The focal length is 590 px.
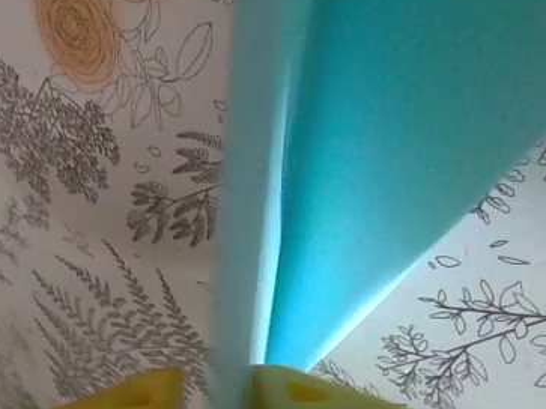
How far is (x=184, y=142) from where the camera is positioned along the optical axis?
0.170 m

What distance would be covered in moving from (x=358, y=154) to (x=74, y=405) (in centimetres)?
7.4

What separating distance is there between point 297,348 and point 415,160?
62 mm

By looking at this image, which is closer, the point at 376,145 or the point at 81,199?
the point at 376,145

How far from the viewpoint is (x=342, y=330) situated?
6.11 inches

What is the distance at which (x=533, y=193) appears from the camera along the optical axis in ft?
0.391

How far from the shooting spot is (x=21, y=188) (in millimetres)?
242

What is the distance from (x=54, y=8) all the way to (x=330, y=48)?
0.105 m

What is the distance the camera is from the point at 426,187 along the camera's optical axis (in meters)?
0.123

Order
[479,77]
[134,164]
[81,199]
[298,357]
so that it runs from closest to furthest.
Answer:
[479,77] < [298,357] < [134,164] < [81,199]

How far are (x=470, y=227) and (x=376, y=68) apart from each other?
0.041 meters

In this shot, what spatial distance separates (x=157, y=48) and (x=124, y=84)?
21mm

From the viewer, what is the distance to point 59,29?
0.180 meters

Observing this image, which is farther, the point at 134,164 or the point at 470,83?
the point at 134,164

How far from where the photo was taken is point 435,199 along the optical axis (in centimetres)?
12.5

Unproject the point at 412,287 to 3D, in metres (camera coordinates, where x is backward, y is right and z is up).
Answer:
(-0.147, 0.033, -0.020)

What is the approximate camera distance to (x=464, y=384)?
151mm

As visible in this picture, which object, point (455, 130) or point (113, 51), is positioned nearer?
point (455, 130)

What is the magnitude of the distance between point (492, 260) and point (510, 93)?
0.040m

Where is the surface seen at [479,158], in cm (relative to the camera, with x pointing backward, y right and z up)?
(-11.6, 3.9, 0.9)

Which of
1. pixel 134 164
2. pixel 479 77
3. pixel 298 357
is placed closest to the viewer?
pixel 479 77

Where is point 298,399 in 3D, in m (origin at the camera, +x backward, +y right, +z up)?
(-0.082, 0.003, -0.026)

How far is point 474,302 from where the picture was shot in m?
0.139
